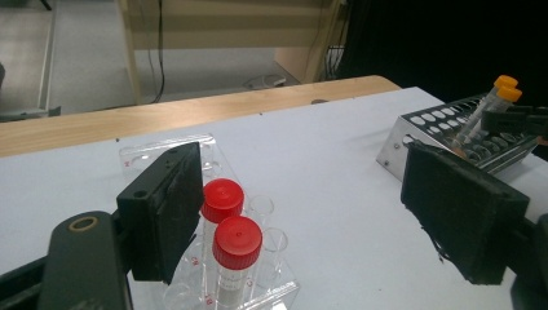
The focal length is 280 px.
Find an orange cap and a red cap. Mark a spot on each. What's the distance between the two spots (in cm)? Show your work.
Orange cap: at (511, 93), depth ≈ 31.0 cm
Red cap: at (238, 235), depth ≈ 11.9 cm
Offset in the image plane ≈ 29.8 cm
Depth offset = 31.0 − 11.9 = 19.1 cm
Total distance = √(offset in the image plane² + depth offset²) = √(29.8² + 19.1²) = 35.4 cm
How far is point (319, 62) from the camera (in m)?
1.863
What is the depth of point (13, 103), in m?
1.411
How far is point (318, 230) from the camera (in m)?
0.284
